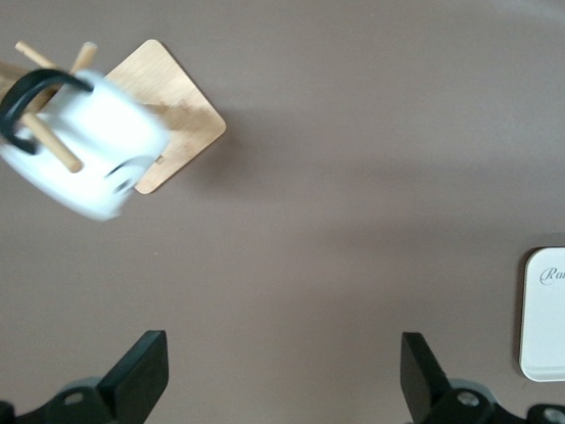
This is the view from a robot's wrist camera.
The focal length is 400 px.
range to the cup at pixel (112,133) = 291 millimetres
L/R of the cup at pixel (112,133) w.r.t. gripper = left
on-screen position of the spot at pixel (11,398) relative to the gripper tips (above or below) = below
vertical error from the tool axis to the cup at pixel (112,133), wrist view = up: 103 millimetres
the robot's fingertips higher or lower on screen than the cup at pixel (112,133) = lower
